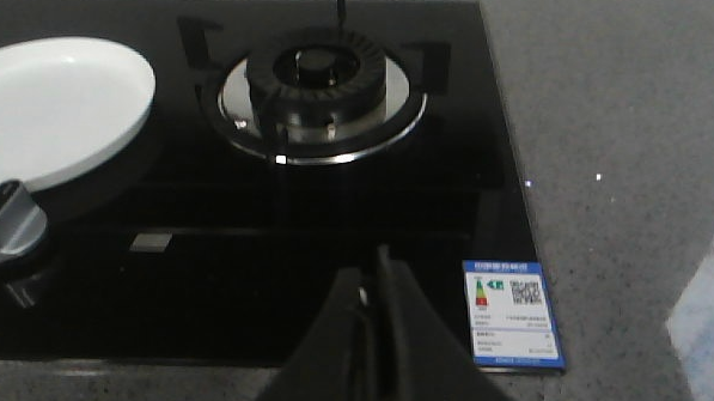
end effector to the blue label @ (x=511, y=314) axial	17.7 cm
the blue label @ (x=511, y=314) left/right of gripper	right
